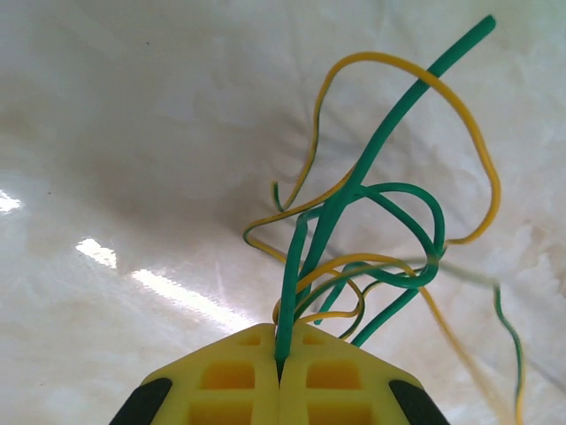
Prompt: Not the pixel distance, the real one: how far is point (437,325) from point (471,275)?
1. 3 centimeters
2. 5 centimeters
Response: 1

Prompt: Estimate the true distance between point (363,135) and point (367,183). I need it in centimetres. A rough figure will do.
Response: 2 centimeters

Prompt: How far away does point (363,135) sit from the point where this was shot?
1. 21 centimeters
2. 38 centimeters
3. 12 centimeters
4. 7 centimeters
Response: 3

Prompt: For this image, determine the depth of point (367,183).
1. 13 centimeters
2. 3 centimeters
3. 6 centimeters
Response: 1

Prompt: Point (162,318) or point (437,325): which one is nearer the camera?
1. point (162,318)
2. point (437,325)
Response: 1

Prompt: ok so point (471,275) and point (249,43), which one is further away from the camera in this shot
1. point (471,275)
2. point (249,43)
Response: 1

Prompt: what's the real distance point (249,43) to point (162,318)
1. 18 centimeters
2. 67 centimeters
3. 10 centimeters
4. 35 centimeters
Response: 3

Prompt: How far is point (243,411) from where the picture was taken?
1. 6 centimeters
2. 1 centimeter
3. 3 centimeters
Response: 1

